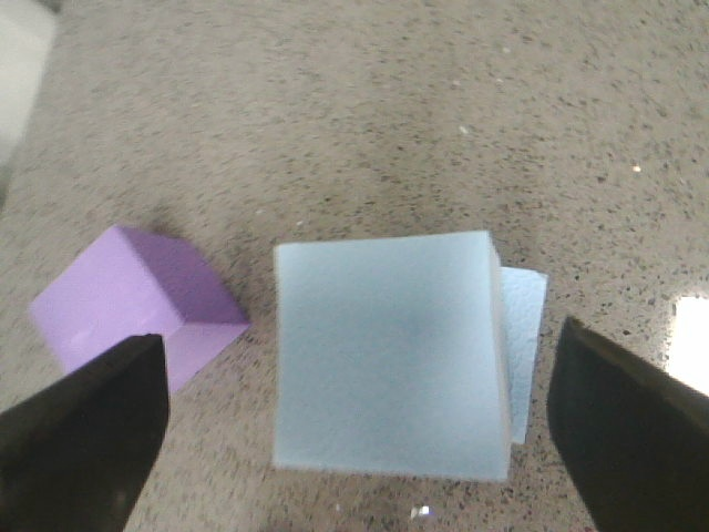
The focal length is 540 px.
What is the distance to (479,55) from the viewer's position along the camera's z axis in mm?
270

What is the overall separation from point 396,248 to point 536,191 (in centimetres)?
13.6

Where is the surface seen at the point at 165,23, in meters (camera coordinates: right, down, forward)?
(-0.115, -0.131, 0.330)

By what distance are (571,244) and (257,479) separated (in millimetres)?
187

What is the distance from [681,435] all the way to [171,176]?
292mm

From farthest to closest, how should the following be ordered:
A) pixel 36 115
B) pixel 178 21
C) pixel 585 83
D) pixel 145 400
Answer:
pixel 36 115
pixel 178 21
pixel 585 83
pixel 145 400

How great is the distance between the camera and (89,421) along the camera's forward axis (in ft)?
0.240

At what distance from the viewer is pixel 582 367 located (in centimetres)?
9.0

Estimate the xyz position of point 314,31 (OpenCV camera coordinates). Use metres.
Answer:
(-0.023, -0.115, 0.300)

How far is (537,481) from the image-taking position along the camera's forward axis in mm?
233

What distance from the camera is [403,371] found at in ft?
0.442

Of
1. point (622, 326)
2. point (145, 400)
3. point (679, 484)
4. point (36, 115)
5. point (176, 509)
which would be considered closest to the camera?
point (679, 484)

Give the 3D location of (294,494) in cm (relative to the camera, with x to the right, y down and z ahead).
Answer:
(-2.9, 12.1, 26.2)

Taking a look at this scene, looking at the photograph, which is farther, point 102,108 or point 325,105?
point 102,108

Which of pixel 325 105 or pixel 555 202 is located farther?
pixel 325 105

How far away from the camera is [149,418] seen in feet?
0.295

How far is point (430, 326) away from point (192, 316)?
13.6 cm

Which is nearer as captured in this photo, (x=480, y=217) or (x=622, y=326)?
(x=622, y=326)

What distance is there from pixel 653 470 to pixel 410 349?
0.222 ft

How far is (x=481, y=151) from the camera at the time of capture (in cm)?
26.2

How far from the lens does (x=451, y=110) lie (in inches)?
10.63

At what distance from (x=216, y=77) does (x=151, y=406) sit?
0.848 feet

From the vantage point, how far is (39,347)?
32.0 cm
